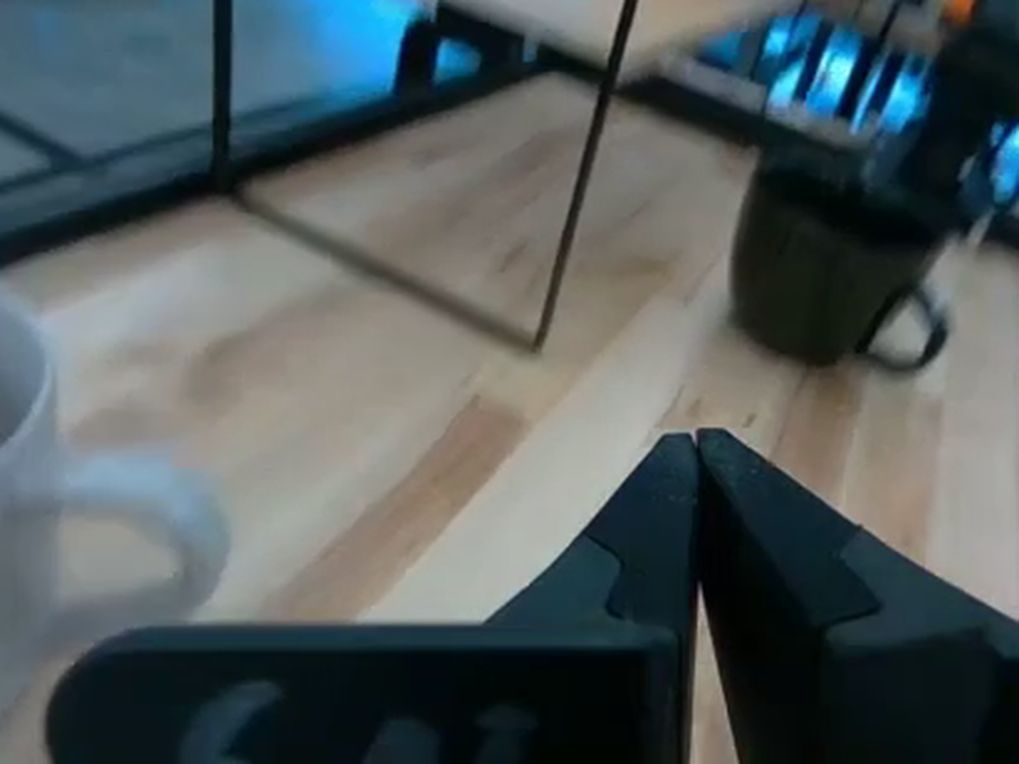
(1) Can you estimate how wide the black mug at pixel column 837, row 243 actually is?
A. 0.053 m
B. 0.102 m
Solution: B
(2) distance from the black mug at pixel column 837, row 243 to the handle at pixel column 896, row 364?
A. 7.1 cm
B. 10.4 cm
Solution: B
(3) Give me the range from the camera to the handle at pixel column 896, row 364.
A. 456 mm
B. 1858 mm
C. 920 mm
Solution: A
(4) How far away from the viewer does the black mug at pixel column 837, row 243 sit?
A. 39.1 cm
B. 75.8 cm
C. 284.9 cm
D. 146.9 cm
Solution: A
